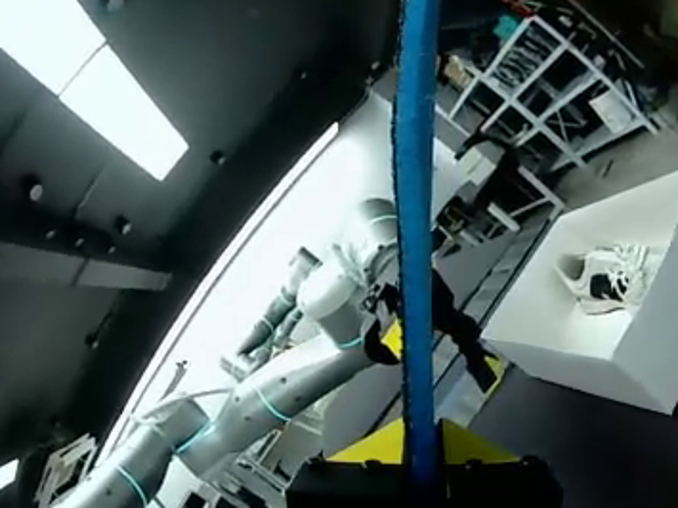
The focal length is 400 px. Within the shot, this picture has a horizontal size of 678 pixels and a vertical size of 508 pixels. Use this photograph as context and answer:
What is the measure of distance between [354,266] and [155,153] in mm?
2032

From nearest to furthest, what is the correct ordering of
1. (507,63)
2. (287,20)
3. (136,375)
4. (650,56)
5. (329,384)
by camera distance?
(329,384) < (650,56) < (507,63) < (287,20) < (136,375)

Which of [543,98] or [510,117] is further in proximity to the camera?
[510,117]

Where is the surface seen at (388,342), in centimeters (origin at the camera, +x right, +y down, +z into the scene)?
(4.1, 7.4, 32.9)

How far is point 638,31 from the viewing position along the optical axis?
244.0 cm

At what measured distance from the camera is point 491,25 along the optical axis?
9.584 feet

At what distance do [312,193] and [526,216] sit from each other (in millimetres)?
2569

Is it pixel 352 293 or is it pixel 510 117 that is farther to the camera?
pixel 510 117

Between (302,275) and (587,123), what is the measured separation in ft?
11.99

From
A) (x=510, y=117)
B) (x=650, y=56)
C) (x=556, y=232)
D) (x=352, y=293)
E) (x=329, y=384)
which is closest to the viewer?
(x=352, y=293)

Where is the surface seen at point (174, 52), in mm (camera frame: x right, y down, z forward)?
(-1403, -1597, 2767)

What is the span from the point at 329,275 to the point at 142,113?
1.73 meters

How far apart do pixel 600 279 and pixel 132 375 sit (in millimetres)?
5436

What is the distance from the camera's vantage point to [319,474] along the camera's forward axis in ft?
0.27

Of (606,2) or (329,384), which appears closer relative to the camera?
(329,384)

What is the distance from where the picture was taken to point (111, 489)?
485 mm

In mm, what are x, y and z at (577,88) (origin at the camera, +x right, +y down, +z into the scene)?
(2023, -1518, 2872)

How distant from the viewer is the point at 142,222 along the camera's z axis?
13.655 feet

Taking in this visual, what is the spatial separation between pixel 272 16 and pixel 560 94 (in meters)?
2.96

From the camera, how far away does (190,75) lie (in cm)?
316.5

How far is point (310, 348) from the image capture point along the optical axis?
0.66 metres

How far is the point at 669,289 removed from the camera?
0.34m

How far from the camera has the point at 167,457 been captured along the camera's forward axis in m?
0.65
